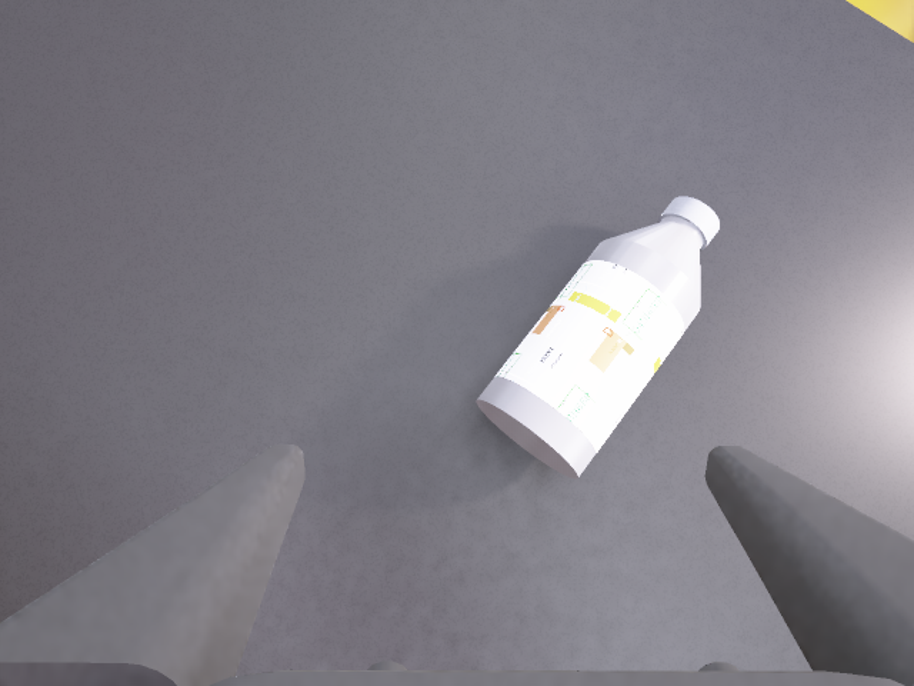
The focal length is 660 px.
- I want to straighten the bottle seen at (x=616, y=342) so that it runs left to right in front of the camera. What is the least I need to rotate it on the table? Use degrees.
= 52
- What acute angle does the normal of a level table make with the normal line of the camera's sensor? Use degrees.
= 13
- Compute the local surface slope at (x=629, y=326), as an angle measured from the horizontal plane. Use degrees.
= 9
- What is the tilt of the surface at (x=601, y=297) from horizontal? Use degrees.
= 25
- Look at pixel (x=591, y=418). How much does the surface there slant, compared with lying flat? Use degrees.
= 33
